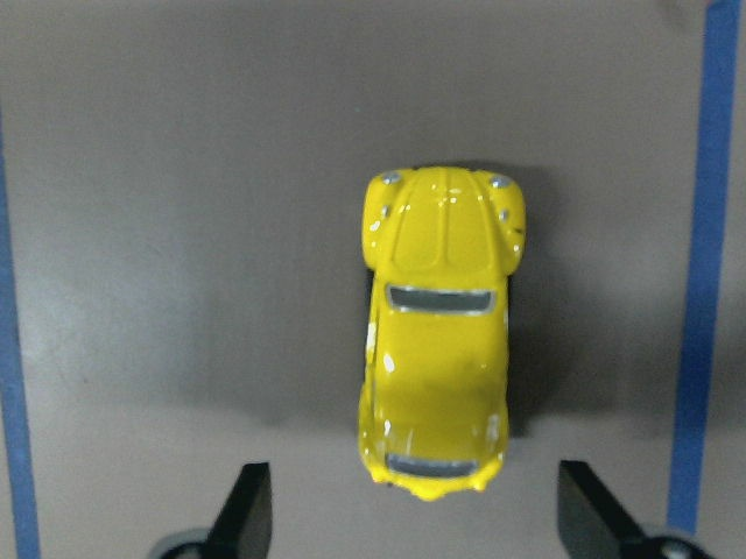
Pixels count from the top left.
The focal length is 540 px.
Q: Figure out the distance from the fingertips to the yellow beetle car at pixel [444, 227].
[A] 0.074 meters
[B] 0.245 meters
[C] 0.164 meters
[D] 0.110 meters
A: A
